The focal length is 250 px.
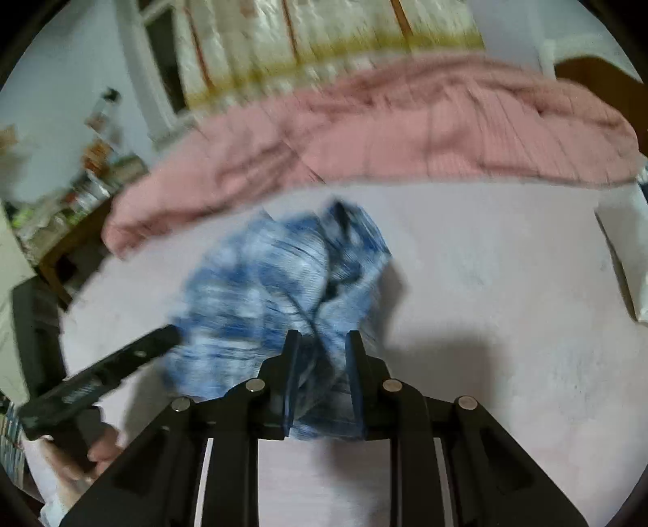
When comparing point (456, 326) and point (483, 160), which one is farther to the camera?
point (483, 160)

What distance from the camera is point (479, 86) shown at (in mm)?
329

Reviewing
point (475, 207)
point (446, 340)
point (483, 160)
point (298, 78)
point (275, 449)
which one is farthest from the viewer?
point (298, 78)

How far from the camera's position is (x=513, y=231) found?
0.814 ft

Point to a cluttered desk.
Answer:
(81, 195)

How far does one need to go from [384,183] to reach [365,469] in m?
0.436

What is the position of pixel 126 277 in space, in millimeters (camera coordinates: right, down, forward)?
(-501, 12, 488)

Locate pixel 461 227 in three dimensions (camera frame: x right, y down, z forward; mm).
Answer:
(177, -59, 283)

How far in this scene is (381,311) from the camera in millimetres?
226

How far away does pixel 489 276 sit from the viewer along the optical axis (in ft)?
0.697

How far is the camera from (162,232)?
0.605 meters

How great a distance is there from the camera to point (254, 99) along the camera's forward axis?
86.3cm

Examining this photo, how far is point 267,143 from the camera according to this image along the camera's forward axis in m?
0.527

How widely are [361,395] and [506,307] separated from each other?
187 millimetres

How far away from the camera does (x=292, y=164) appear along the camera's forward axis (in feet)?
1.729

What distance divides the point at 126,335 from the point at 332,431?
1.237ft

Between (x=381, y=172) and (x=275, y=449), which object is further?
(x=381, y=172)

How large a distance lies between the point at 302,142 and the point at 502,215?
0.445 meters
